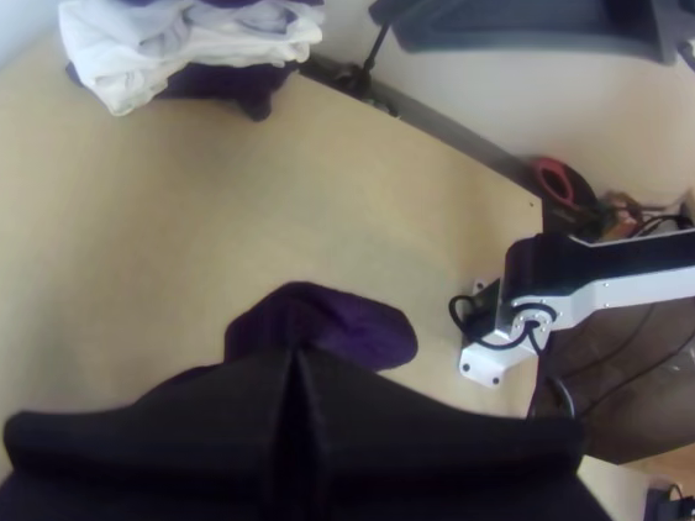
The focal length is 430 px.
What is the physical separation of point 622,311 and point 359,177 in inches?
22.83

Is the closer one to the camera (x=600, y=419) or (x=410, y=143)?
(x=410, y=143)

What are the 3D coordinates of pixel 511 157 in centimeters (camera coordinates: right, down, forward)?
(85.5, -51.5, 203.6)

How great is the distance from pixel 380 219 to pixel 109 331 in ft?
0.969

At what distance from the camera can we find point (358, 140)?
51.1 cm

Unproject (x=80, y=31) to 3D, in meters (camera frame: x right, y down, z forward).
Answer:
(-0.287, -0.254, 0.351)

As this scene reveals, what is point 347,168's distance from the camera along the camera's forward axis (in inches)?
18.88

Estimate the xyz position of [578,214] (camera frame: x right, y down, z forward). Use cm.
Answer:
(114.1, -21.2, 186.7)

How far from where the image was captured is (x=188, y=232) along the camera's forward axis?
37.2 cm

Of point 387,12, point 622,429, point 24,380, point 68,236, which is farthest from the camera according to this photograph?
point 622,429

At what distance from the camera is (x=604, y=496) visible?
396mm

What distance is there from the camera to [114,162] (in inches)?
14.91

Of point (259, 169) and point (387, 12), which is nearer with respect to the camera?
point (387, 12)

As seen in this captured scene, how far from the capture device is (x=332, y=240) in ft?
1.393

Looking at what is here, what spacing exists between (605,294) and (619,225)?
188.6cm

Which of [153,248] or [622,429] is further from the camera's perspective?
[622,429]

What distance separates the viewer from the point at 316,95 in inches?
20.75

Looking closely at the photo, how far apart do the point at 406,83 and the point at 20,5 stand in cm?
173.5

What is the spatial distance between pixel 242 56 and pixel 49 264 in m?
0.306

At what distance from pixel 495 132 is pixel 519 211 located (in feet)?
5.217

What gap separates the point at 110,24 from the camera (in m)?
0.337

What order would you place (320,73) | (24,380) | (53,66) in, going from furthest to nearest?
(320,73)
(53,66)
(24,380)

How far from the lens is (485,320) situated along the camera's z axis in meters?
0.394
